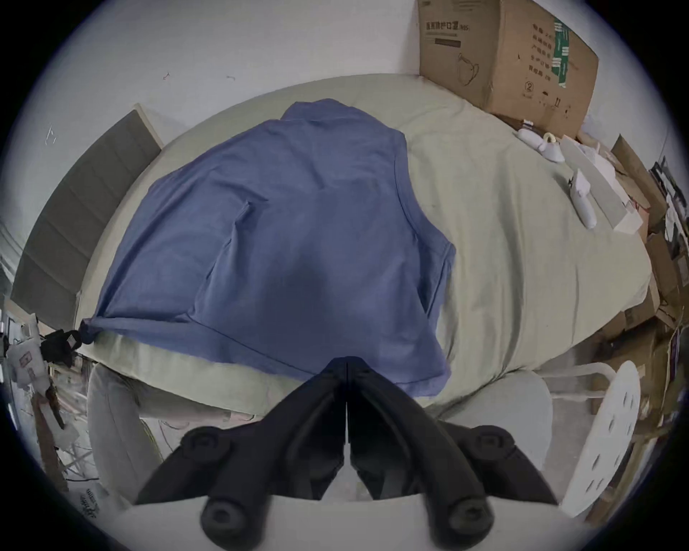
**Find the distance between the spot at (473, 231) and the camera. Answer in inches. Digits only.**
7.3

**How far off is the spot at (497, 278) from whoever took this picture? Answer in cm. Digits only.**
15.8

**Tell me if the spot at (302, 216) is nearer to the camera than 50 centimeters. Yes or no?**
Yes.

